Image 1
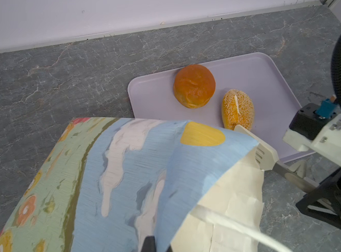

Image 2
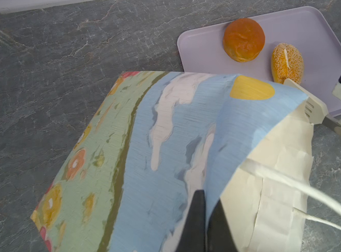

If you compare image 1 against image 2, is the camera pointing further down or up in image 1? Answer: up
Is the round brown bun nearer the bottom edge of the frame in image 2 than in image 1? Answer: no
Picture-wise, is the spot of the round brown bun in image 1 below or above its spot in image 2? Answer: below
